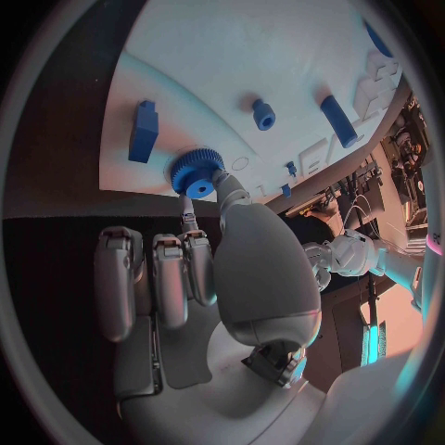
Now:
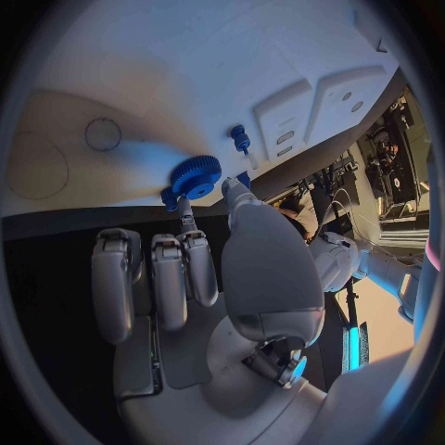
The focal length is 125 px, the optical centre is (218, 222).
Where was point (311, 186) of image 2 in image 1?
[337, 193]
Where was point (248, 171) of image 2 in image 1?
[289, 183]
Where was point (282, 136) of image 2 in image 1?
[312, 164]
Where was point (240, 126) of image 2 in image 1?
[292, 161]
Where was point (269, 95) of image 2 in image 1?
[307, 148]
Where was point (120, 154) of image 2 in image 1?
[239, 172]
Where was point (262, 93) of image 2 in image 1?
[304, 147]
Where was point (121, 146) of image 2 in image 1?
[242, 168]
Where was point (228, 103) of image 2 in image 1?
[290, 153]
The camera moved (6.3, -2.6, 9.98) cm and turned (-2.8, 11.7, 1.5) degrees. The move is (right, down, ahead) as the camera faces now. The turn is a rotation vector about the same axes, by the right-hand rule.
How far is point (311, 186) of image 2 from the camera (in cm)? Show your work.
Same point in image 1: (337, 193)
Lens distortion: too large to triangulate
Estimated depth: about 108.4 cm
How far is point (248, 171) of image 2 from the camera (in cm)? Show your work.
Same point in image 1: (289, 183)
Lens distortion: too large to triangulate
Estimated depth: about 20.5 cm
